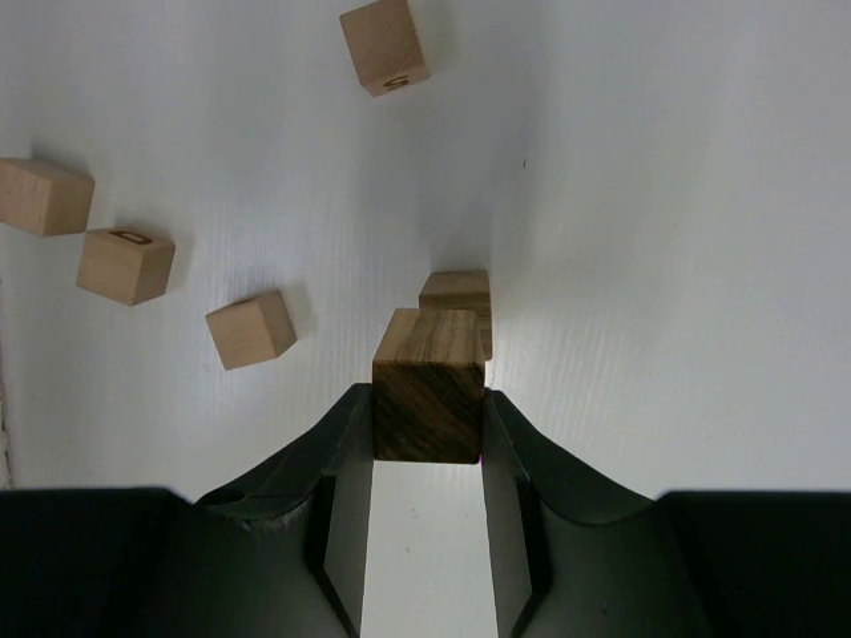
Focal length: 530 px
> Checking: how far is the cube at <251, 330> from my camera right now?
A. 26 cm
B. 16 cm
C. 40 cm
A. 26 cm
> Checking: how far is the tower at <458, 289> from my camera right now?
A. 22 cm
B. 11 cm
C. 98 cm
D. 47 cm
A. 22 cm
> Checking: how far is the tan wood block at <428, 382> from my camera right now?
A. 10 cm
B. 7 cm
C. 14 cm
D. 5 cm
C. 14 cm
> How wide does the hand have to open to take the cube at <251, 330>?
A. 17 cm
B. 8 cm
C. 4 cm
C. 4 cm
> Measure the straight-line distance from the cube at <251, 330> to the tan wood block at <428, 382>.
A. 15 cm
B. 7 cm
A. 15 cm
